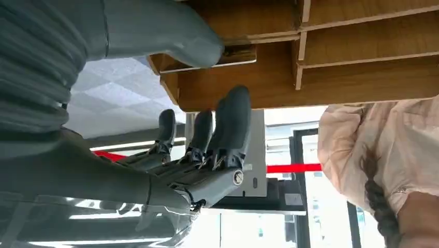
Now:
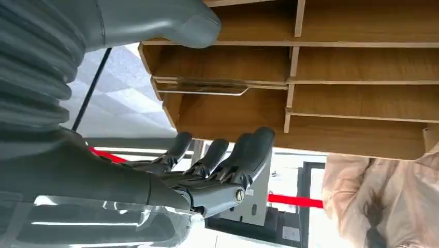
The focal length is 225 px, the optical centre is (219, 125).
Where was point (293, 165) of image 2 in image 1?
[284, 135]
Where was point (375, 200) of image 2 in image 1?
[369, 153]
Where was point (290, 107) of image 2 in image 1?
[302, 59]
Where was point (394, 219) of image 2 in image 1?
[389, 168]
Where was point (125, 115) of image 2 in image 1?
[109, 112]
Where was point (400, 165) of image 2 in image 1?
[390, 117]
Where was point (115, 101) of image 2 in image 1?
[94, 98]
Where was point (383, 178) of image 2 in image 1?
[376, 132]
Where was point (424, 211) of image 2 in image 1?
[416, 156]
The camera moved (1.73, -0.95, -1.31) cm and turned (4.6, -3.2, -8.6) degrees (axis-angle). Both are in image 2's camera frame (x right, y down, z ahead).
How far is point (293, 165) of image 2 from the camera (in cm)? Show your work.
Match in image 1: (284, 135)
Lens distortion: small
With the camera's turn undone = (284, 135) rotated by (-4.6, 3.2, 8.6) degrees = (295, 164)
Parallax in x = 295 − 293 = 2 px, too small to triangulate
Depth ≈ 347.9 cm
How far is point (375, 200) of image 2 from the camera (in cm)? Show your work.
Match in image 1: (369, 153)
Lens distortion: small
With the camera's turn undone = (369, 153) rotated by (-4.6, 3.2, 8.6) degrees = (383, 198)
Parallax in x = 383 − 375 = 8 px, too small to triangulate
Depth ≈ 67.3 cm
